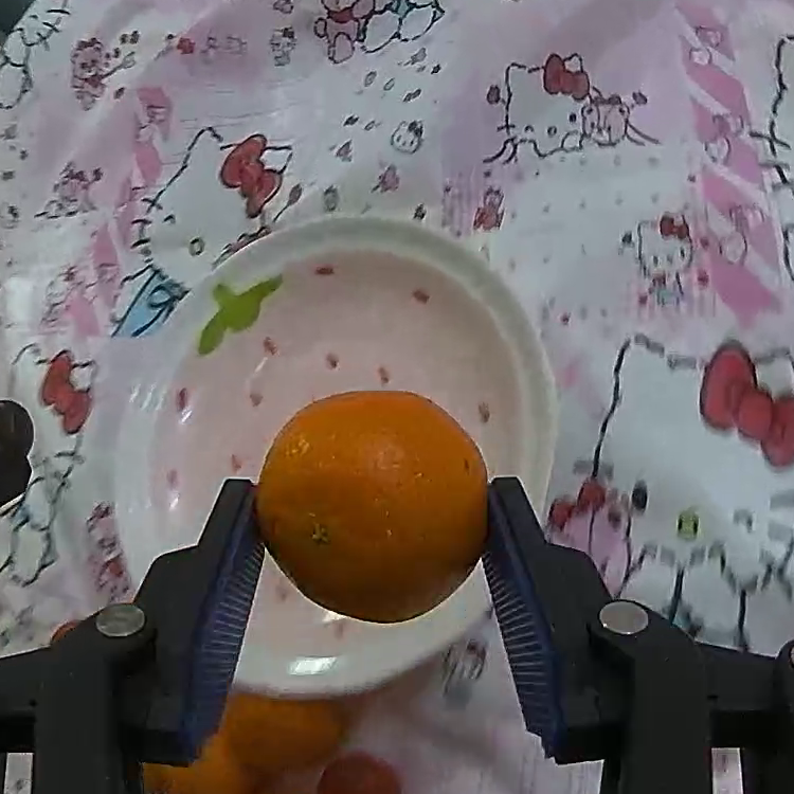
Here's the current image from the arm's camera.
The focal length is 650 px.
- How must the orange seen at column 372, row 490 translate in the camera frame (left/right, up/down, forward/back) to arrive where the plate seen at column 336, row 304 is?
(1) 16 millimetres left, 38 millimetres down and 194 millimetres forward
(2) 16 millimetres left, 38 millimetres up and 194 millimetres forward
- (2) 16 millimetres left, 38 millimetres up and 194 millimetres forward
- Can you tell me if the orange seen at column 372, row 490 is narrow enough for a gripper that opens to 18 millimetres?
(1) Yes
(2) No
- (2) No
